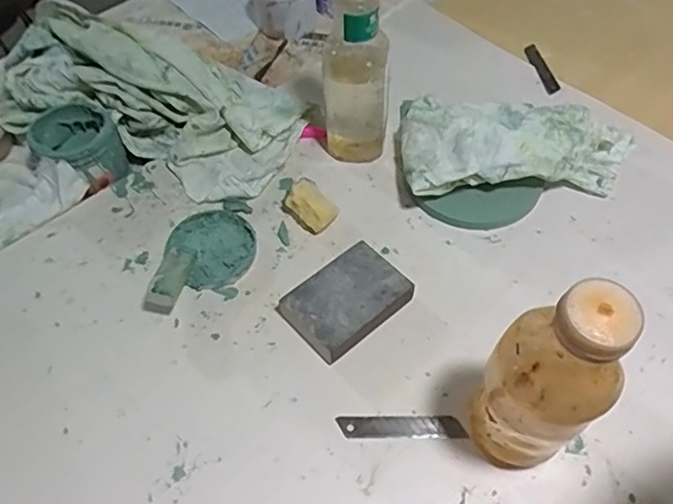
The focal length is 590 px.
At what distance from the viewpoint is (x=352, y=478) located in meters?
0.445

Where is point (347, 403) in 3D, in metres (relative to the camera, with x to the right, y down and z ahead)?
(0.009, 0.123, 0.479)

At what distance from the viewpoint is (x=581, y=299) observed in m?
0.290

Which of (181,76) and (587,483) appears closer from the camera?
(587,483)

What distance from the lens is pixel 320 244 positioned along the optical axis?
57.1 centimetres

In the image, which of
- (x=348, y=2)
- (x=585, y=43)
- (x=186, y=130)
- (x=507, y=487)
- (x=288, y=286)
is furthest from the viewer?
(x=585, y=43)

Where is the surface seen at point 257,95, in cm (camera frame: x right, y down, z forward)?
(-9.0, -17.9, 67.6)

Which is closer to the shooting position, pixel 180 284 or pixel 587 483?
pixel 587 483

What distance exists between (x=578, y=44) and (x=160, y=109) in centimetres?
52.2

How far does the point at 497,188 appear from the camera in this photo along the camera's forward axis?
0.591 m

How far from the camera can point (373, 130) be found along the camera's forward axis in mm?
588

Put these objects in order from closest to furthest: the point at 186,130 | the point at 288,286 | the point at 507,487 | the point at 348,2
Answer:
the point at 507,487, the point at 348,2, the point at 288,286, the point at 186,130

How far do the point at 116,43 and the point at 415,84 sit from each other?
1.080 ft

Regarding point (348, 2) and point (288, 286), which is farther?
point (288, 286)

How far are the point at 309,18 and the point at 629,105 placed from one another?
0.418m

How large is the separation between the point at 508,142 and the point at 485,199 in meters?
0.064

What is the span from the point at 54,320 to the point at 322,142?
31.9cm

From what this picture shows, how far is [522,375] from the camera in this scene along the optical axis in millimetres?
338

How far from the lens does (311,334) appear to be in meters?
0.488

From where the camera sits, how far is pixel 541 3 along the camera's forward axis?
2.603ft

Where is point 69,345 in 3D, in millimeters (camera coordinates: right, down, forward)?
(-233, 81, 519)

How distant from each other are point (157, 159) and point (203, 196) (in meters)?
0.076

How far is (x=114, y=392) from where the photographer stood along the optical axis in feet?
1.617
